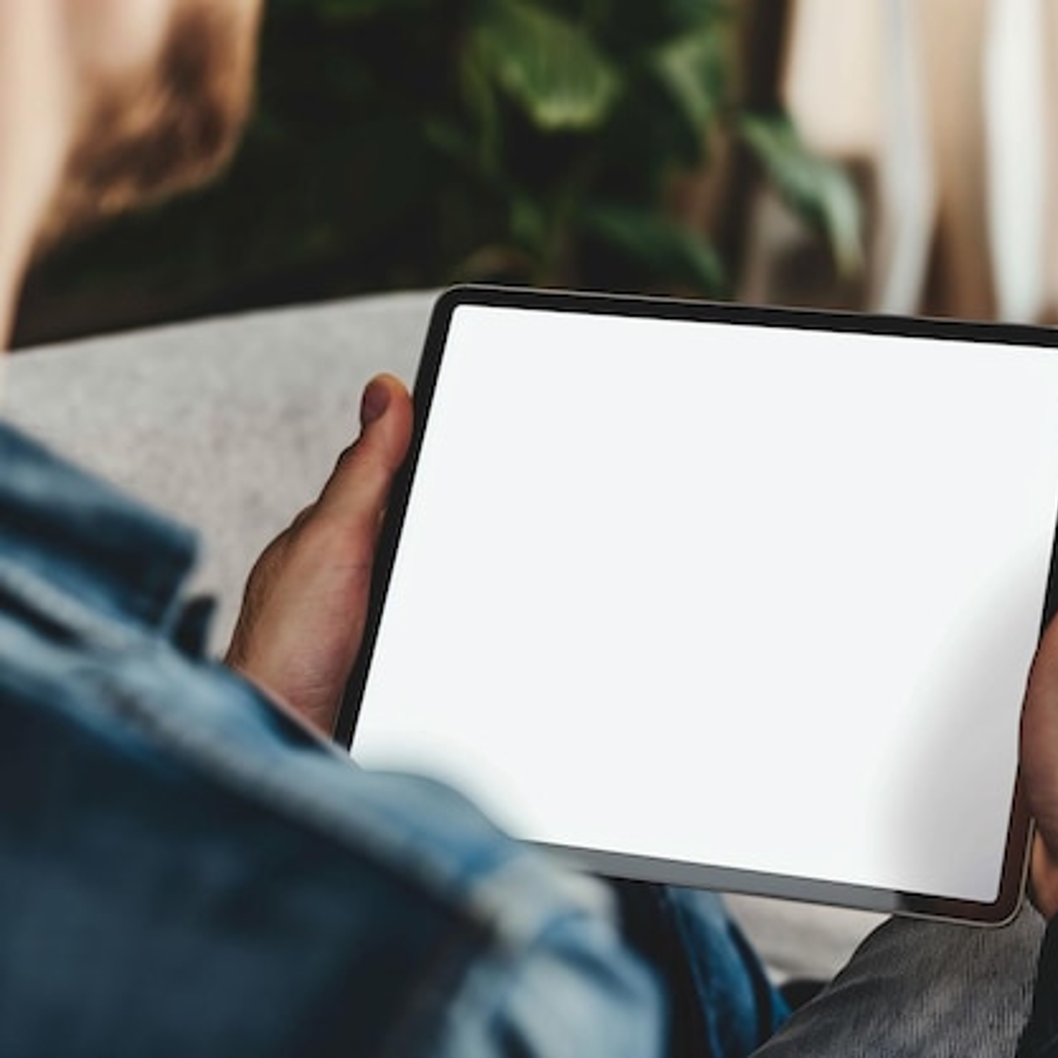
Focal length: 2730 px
In this image, is the digital tablet at (726, 592) narrower than 6 inches? (Y/N)
N
